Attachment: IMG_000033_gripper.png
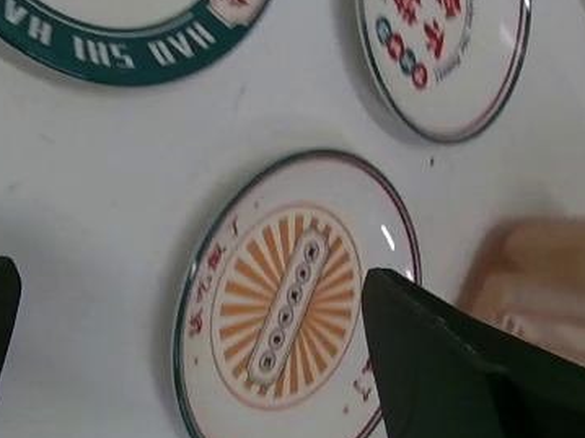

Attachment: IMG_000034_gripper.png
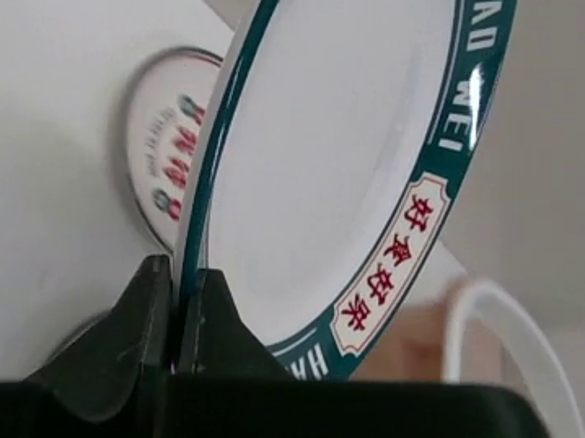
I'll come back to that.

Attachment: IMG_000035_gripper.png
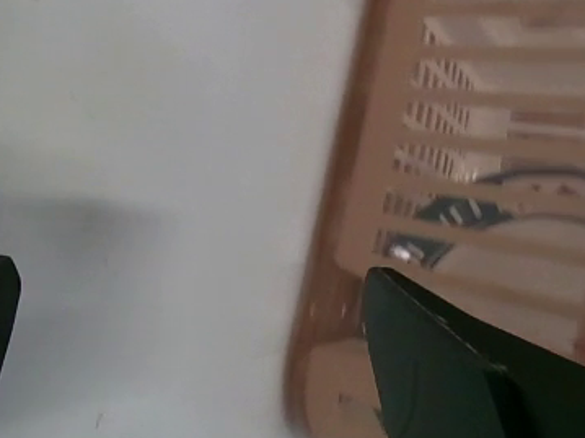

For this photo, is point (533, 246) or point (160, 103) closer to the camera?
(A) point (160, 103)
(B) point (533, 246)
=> (A)
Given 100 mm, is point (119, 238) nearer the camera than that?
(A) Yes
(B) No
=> (B)
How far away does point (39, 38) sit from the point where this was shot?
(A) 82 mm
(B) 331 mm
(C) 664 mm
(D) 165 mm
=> (D)
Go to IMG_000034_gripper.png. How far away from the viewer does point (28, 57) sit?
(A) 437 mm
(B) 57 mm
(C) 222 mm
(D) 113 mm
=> (A)
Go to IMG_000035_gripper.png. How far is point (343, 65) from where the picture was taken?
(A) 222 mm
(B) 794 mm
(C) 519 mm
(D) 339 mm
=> (D)
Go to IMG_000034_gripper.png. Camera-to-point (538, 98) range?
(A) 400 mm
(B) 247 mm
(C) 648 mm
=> (C)
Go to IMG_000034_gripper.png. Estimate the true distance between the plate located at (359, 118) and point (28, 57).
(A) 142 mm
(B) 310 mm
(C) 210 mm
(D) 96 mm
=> (B)
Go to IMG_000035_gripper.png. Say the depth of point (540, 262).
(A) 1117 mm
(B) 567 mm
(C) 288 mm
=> (C)
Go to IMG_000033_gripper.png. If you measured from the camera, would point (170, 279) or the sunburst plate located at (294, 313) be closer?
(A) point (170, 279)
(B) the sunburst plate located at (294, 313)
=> (A)
